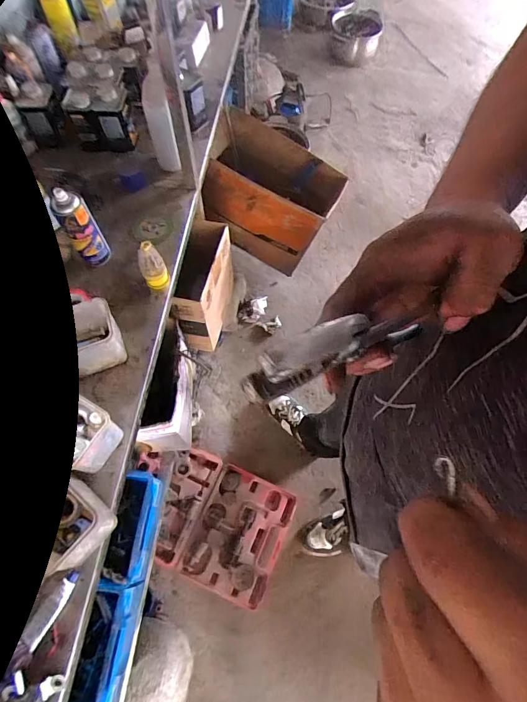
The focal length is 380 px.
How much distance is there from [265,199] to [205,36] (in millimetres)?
506

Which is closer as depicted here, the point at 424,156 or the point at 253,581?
the point at 253,581

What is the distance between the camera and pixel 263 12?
64.68 inches

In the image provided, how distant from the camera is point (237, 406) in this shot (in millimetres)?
1259

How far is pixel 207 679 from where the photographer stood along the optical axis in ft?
3.134

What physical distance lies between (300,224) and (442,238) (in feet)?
3.314

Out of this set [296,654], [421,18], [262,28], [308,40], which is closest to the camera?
[296,654]

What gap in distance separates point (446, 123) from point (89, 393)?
80.59 inches

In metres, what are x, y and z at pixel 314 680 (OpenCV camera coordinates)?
(0.132, 0.846, 0.979)

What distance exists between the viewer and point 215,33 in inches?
45.33

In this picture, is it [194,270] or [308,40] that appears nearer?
[194,270]

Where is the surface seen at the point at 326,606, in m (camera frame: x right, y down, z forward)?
(0.172, 0.697, 1.042)

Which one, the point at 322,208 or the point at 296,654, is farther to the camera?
the point at 322,208

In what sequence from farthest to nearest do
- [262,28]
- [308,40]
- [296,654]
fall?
[308,40] > [262,28] > [296,654]

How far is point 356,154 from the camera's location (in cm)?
171.4

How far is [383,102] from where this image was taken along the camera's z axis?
1.861 meters

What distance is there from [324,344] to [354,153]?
0.952 metres

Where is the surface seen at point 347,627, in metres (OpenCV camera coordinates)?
(0.226, 0.741, 1.023)

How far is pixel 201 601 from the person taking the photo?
1.027 m

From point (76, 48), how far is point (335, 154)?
3.515ft

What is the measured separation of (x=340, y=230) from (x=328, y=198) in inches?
11.14

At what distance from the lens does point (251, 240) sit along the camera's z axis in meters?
1.245

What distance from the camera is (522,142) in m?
0.225
